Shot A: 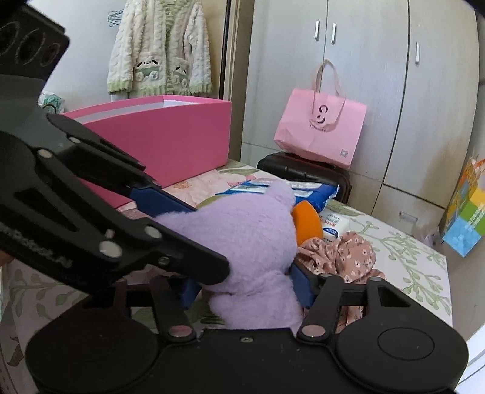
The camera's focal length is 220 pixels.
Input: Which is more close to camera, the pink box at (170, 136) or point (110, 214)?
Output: point (110, 214)
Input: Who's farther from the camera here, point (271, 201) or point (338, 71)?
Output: point (338, 71)
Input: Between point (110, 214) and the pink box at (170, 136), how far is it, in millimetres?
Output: 229
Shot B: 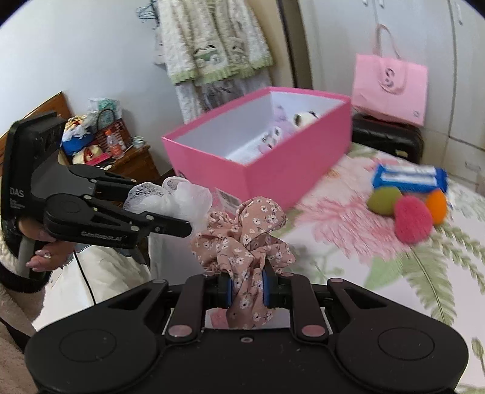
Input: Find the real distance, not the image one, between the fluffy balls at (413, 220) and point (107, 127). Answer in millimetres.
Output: 1482
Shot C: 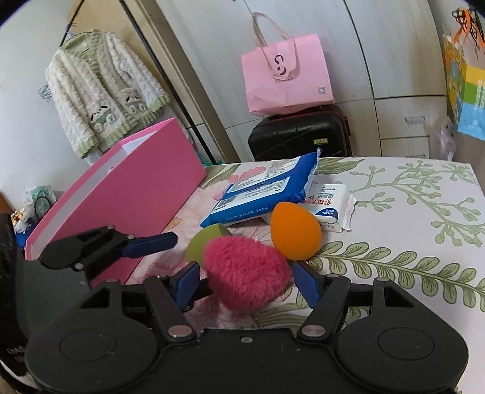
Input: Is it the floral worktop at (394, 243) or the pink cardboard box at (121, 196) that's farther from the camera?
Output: pink cardboard box
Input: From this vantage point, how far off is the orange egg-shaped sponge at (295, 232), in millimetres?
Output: 159
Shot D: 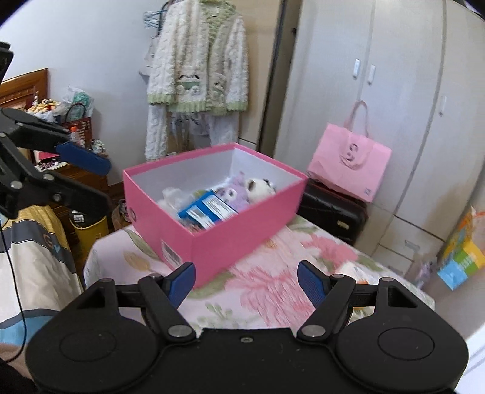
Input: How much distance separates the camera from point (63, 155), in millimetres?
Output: 148
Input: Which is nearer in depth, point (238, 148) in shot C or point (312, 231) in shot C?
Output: point (312, 231) in shot C
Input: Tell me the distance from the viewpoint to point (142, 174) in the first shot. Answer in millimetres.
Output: 139
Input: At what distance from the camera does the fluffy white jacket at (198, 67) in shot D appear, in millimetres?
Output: 891
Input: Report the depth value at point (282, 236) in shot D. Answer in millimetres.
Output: 448
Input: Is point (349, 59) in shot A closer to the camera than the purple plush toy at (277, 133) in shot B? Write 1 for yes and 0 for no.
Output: 0
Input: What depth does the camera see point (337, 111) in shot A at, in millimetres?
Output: 730
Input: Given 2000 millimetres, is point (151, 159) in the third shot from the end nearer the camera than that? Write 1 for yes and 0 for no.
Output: 1
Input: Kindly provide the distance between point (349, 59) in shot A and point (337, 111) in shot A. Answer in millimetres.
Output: 254
